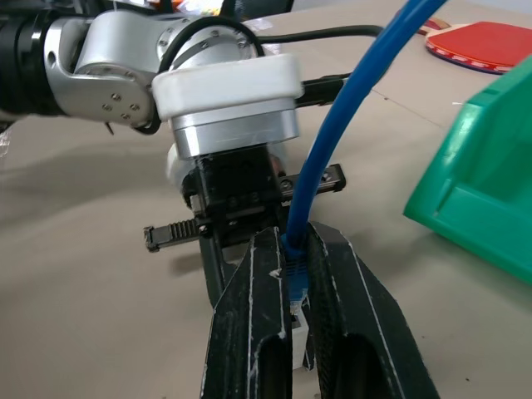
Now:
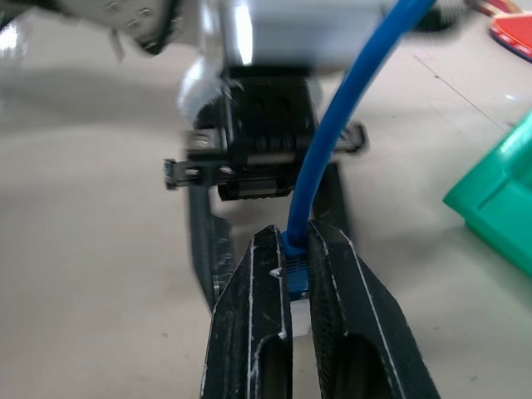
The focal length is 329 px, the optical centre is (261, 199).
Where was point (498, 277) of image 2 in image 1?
[473, 273]
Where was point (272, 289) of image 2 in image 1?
on the gripper
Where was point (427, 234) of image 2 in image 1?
[401, 247]
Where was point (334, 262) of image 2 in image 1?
on the gripper
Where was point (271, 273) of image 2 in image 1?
on the gripper
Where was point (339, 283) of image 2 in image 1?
on the gripper
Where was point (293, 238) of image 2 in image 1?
on the gripper
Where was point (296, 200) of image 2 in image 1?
on the gripper
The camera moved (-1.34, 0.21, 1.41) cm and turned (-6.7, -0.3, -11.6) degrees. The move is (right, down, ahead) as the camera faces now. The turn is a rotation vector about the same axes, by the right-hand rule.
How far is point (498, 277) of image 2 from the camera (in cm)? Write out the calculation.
In image 1: (473, 273)
Lens distortion: small
Without the rotation = (473, 273) rotated by (6.7, 0.3, 11.6) degrees = (455, 274)
Parallax in x = 455 - 498 = -43 px
Pixels from centre = 455 - 261 = 194 px
Depth = (focal length * move right - pixels from centre * move ahead) / parallax = (329 * (-1.34) - 194 * 1.41) / (-43) = (-440.86 - 273.54) / (-43) = -714.4 / (-43) = 16.6 cm
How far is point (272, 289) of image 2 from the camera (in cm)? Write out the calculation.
In image 1: it moves with the camera, so can't triangulate
Estimated depth ≈ 6.7 cm
